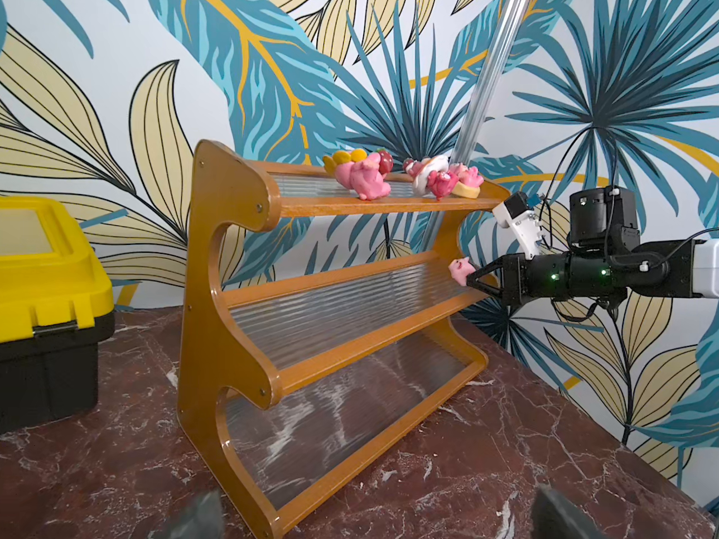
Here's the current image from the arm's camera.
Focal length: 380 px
Taken left-right from the claw, the shelves at 241,296 is located 15 centimetres left.
Looking through the camera, the shelves at 241,296 is about 41 centimetres away.
